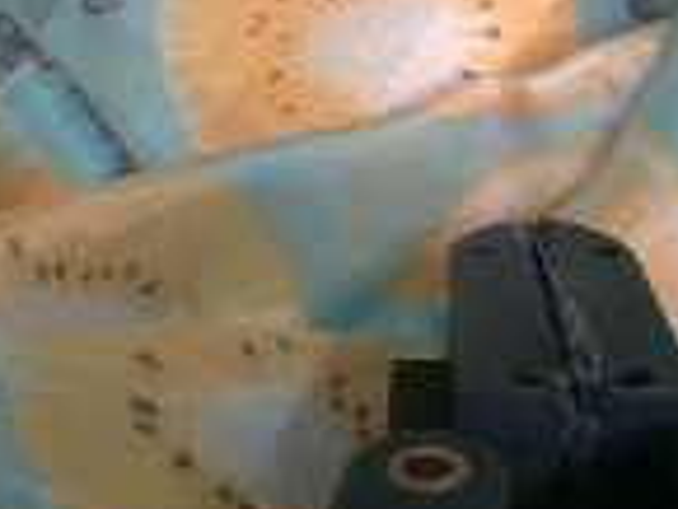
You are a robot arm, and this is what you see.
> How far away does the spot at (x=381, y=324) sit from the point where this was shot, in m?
Approximately 0.101 m
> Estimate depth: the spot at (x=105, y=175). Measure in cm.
Approximately 12.0 cm
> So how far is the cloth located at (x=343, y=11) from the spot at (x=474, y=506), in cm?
Approximately 7.4 cm
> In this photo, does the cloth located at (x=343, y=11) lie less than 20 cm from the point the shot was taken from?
Yes
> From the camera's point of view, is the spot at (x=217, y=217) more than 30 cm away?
No
